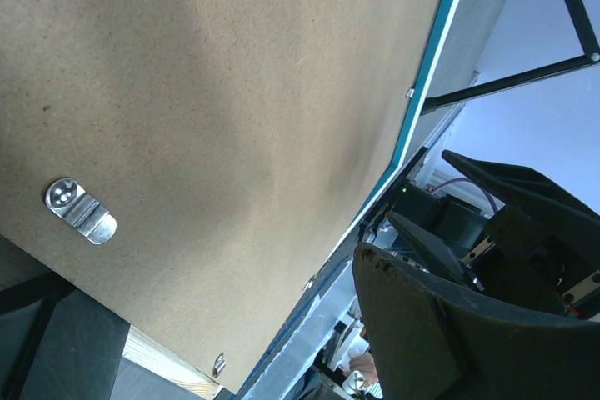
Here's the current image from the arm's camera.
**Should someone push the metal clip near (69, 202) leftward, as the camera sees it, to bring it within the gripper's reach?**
No.

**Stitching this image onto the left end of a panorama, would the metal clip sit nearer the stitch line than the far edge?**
No.

